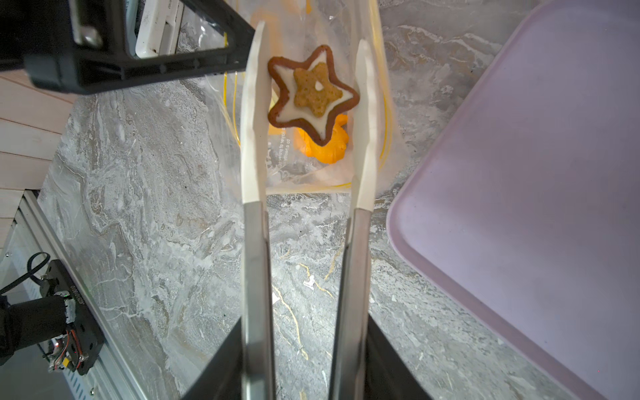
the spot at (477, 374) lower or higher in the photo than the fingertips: lower
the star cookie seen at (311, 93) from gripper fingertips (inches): 4.0
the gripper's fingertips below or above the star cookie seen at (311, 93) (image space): below
